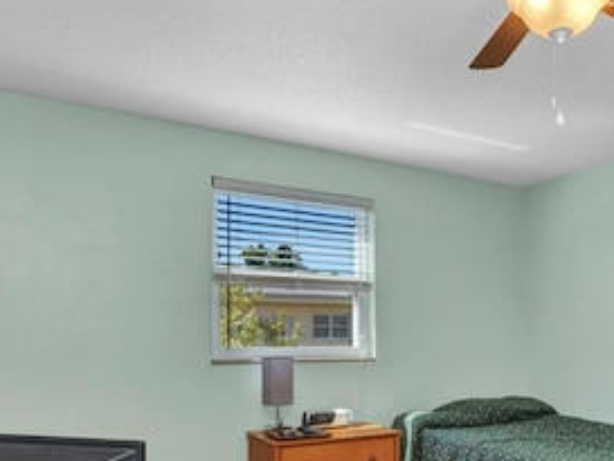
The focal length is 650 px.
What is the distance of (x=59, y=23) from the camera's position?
2.73 metres

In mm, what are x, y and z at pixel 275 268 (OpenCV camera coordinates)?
(-151, 234, 3875)

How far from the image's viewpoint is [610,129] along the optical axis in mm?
3304

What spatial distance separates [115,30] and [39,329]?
4.84 feet

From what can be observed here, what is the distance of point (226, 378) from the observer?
3.65 metres

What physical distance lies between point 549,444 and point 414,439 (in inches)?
34.5

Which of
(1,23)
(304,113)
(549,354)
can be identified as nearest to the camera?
(1,23)

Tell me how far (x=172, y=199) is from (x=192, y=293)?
1.63ft

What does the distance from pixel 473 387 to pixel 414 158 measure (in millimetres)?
1578

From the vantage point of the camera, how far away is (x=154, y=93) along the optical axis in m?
3.35

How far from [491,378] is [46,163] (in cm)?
287

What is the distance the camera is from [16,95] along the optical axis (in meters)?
3.52

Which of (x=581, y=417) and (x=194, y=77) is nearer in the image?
(x=194, y=77)

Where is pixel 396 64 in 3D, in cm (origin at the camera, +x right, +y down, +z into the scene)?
(39, -67, 275)

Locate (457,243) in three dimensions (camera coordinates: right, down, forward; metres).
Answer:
(1.03, 0.09, 4.32)

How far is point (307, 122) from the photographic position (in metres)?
3.55

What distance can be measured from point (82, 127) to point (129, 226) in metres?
0.50

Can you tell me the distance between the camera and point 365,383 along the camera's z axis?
390cm

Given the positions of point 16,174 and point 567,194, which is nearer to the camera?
point 16,174

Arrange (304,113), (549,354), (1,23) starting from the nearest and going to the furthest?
1. (1,23)
2. (304,113)
3. (549,354)

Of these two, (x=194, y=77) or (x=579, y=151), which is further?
(x=579, y=151)

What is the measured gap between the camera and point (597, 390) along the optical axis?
12.2 feet

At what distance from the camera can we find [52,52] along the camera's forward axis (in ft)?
9.83
